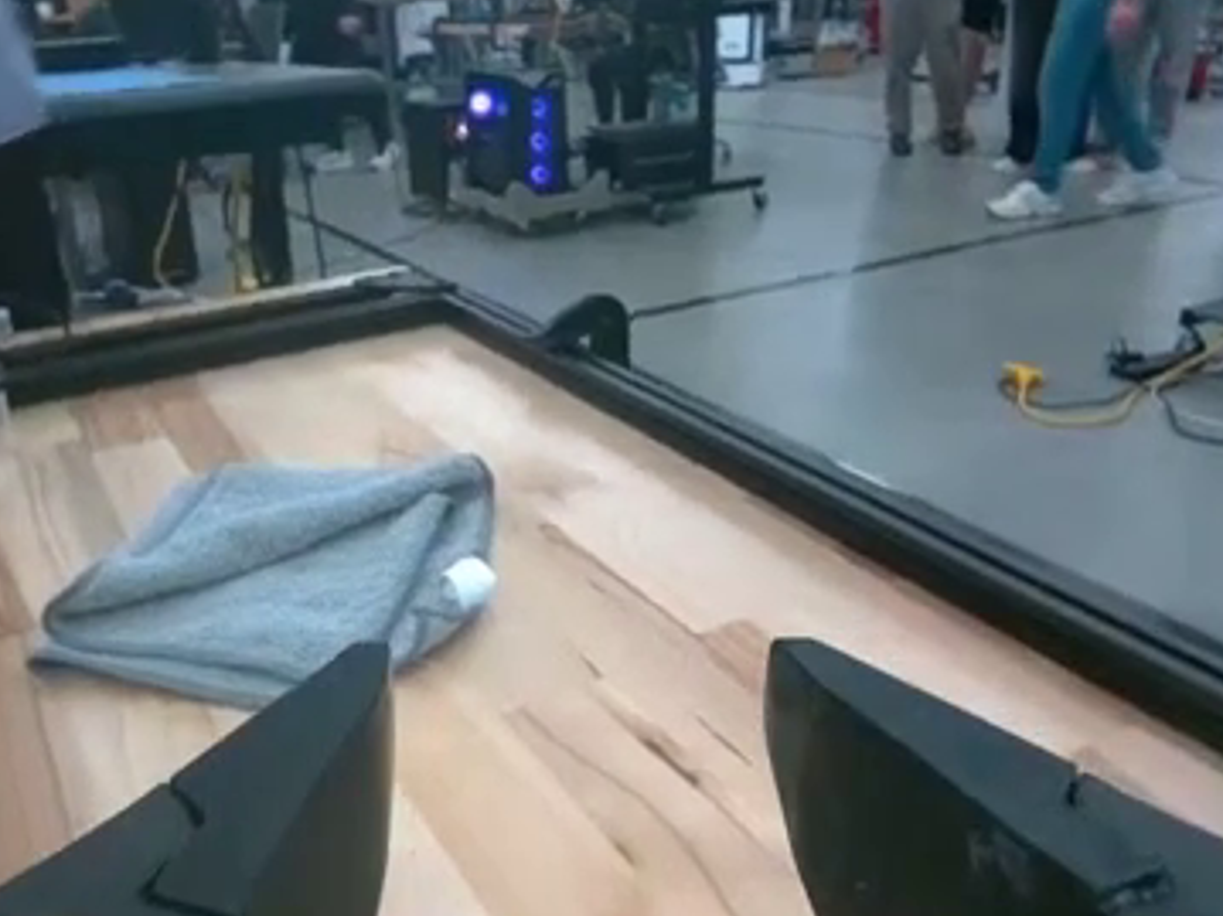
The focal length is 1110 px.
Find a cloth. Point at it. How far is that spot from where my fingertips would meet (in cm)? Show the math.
Where the fingertips would meet: at (580, 676), depth ≈ 10.9 cm
Cloth: at (284, 566), depth ≈ 46.3 cm
Ahead = object depth - fingertip depth = 46.3 - 10.9 = 35.4 cm
Right of the fingertips ≈ -8.9 cm
Down from the fingertips ≈ 1.4 cm
Distance = sqrt(ahead^2 + right^2 + down^2) = sqrt(35.4^2 + (-8.9)^2 + 1.4^2) = 36.5 cm
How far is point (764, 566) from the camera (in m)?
0.466
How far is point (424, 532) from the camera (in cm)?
47.6
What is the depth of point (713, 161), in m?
4.946
